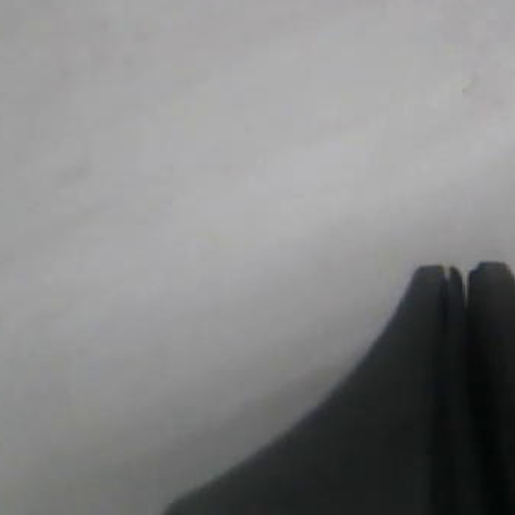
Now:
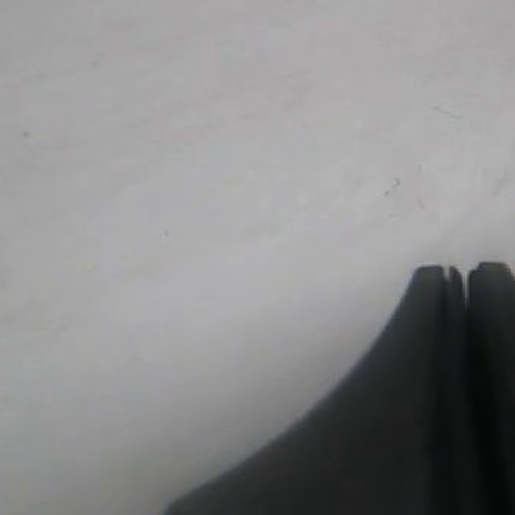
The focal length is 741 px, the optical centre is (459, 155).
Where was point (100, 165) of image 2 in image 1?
[179, 58]
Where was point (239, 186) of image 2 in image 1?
[317, 82]
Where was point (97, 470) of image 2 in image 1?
[189, 354]
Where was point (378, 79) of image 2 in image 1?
out of view
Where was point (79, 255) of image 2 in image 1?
[163, 148]
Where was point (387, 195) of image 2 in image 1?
[465, 93]
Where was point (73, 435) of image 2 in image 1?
[164, 320]
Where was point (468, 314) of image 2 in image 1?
on the gripper
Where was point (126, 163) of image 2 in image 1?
[204, 57]
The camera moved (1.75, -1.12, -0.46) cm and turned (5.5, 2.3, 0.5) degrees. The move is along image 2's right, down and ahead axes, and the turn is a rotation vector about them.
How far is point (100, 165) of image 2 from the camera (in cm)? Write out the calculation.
Same point in image 1: (179, 58)
Lens distortion: small
Without the rotation = (179, 58) rotated by (-5.5, -2.3, -0.5) degrees = (146, 131)
Disparity in x = 146 - 100 = 46 px
Pixels from centre = 146 - 459 = -313 px
Depth = (focal length * move right - pixels from centre * move ahead) / disparity = (741 * 1.75 - (-313) * (-0.46)) / 46 = (1296.75 - 143.98) / 46 = 1152.77 / 46 = 25.1 cm
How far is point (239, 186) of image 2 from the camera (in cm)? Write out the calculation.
Same point in image 1: (317, 82)
Lens distortion: small
Without the rotation = (317, 82) rotated by (-5.5, -2.3, -0.5) degrees = (286, 154)
Disparity in x = 286 - 239 = 47 px
Pixels from centre = 286 - 459 = -173 px
Depth = (focal length * move right - pixels from centre * move ahead) / disparity = (741 * 1.75 - (-173) * (-0.46)) / 47 = (1296.75 - 79.58) / 47 = 1217.17 / 47 = 25.9 cm
